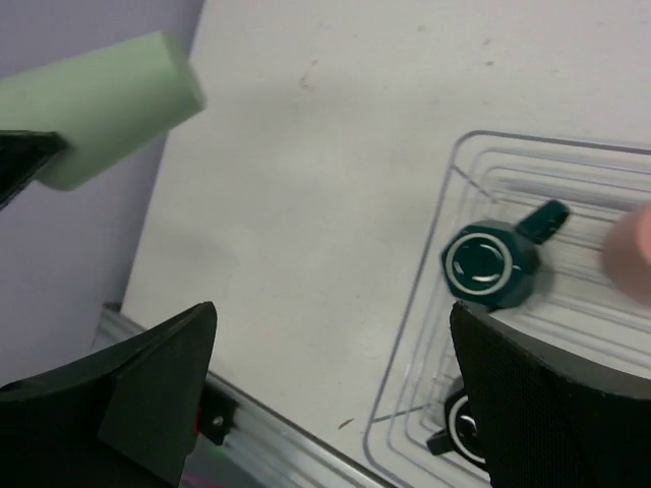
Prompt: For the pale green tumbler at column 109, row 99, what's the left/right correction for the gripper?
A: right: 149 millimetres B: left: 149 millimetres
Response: B: left: 149 millimetres

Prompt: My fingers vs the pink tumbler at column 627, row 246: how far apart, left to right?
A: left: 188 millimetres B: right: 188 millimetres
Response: B: right: 188 millimetres

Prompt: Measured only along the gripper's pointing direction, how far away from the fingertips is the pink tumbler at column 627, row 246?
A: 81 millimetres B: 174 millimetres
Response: A: 81 millimetres

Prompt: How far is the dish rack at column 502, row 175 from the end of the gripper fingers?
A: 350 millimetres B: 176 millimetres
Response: A: 350 millimetres

